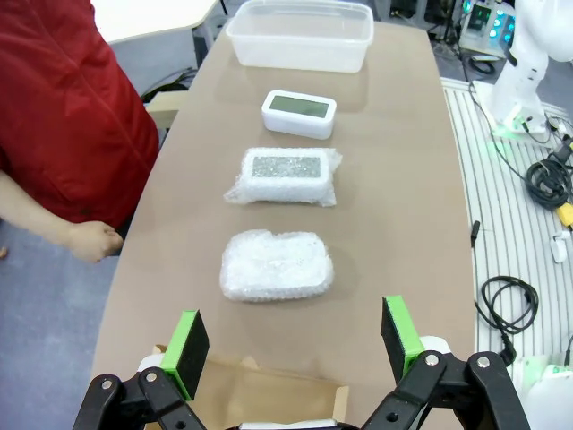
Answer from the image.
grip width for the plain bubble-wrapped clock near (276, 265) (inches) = 4
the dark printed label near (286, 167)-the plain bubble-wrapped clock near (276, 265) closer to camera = plain bubble-wrapped clock
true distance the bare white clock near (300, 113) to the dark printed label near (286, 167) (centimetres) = 13
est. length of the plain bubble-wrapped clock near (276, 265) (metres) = 0.15
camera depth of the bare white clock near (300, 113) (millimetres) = 583
